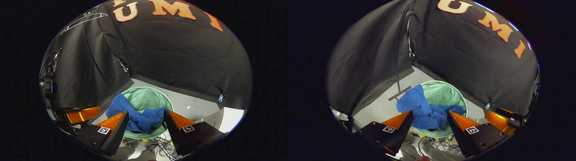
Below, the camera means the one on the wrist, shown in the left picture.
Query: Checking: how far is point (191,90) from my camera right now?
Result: Roughly 833mm.
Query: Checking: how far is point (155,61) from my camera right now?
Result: Roughly 742mm.
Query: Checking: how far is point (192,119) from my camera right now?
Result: Roughly 690mm.
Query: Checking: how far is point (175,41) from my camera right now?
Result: Roughly 478mm.
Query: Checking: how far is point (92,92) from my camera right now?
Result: Roughly 811mm.
